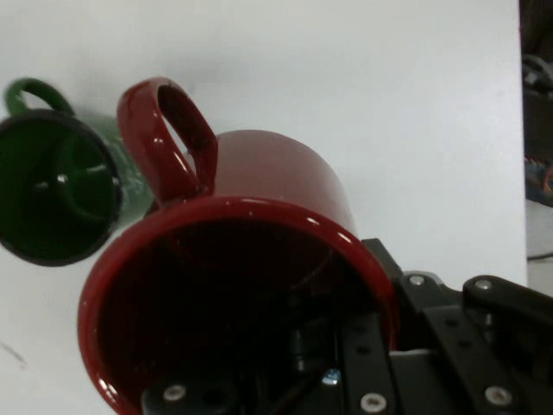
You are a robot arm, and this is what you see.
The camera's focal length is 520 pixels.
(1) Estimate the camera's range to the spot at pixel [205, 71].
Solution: around 34.5 centimetres
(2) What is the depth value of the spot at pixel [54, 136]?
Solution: around 32.1 centimetres
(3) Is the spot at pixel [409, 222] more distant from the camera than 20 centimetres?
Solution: yep
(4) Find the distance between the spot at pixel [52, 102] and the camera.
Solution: around 32.5 centimetres
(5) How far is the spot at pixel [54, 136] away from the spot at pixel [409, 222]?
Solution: around 23.3 centimetres
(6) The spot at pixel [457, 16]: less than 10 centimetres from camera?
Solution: nope
